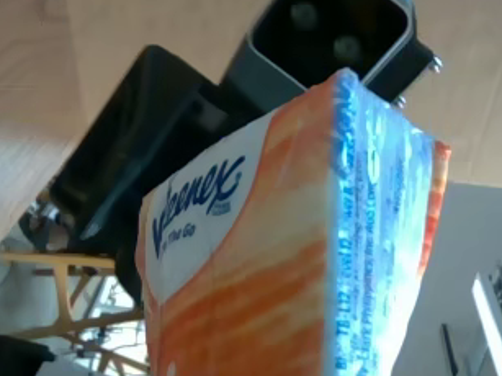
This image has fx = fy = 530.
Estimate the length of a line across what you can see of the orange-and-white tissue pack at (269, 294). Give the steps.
Actual span ≈ 4.0 cm
Opposite edges: (137, 263), (406, 326)
Span in the image = √((406 − 137)² + (326 − 263)²) = 276 px
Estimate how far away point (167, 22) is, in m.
0.823
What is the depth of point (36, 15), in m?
0.728
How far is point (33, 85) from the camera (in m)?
0.738
